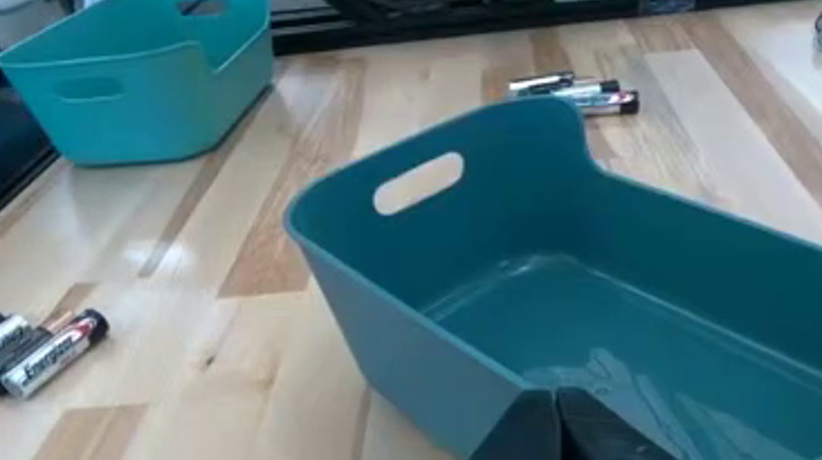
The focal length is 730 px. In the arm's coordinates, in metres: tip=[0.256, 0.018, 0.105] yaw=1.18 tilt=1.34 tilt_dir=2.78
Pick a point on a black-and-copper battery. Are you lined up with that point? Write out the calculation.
Black-and-copper battery: at (52, 357)
Where the gripper would land if lowered vertically: below the image
Offset right in the image ~ -0.213 m
Offset up in the image ~ 0.173 m
Image right, in the arm's axes = (cos(yaw), sin(yaw)) = (cos(1.18), sin(1.18)) = (0.381, 0.925)
Image up, in the arm's axes = (-sin(yaw), cos(yaw)) = (-0.925, 0.381)
Move = offset right * image right + offset up * image up = -0.213 * (0.381, 0.925) + 0.173 * (-0.925, 0.381) = (-0.241, -0.131) m
Target = tip + move = (0.256, 0.018) + (-0.241, -0.131) = (0.015, -0.113) m
Length of the move = sqrt((-0.241)**2 + (-0.131)**2) = 0.274 m
Lined up (within 0.02 m)? 0.274 >= 0.02, so no
